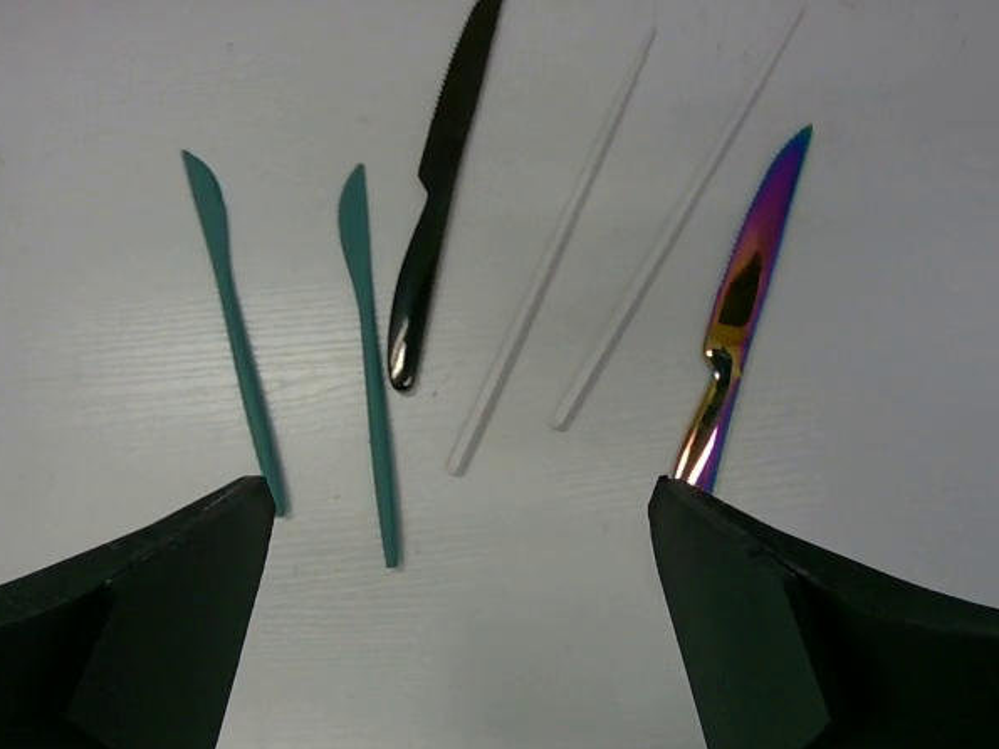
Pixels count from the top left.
### To give the iridescent purple knife at (739, 301) more sideways clearance from the black knife at (452, 121), which way should the iridescent purple knife at (739, 301) be slid in the image, left or right?
right

### If this photo were flipped horizontally, left to right, would the black knife at (452, 121) be on the left or right side of the iridescent purple knife at (739, 301)?
right

